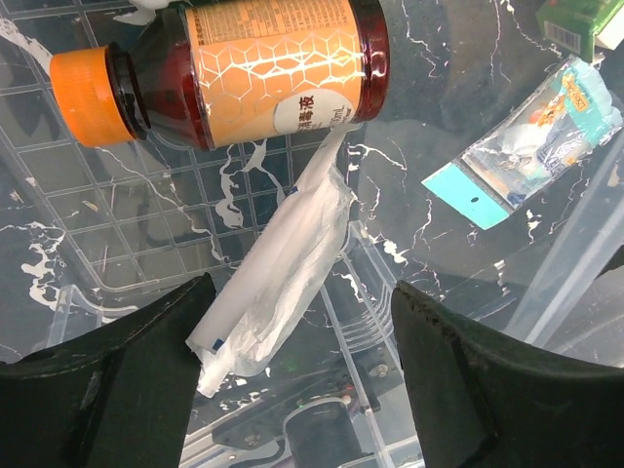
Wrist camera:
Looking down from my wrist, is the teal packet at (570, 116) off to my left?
nope

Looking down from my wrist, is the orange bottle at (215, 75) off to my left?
yep

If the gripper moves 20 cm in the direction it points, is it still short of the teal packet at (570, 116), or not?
nope

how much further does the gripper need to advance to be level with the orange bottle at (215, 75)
2.1 cm

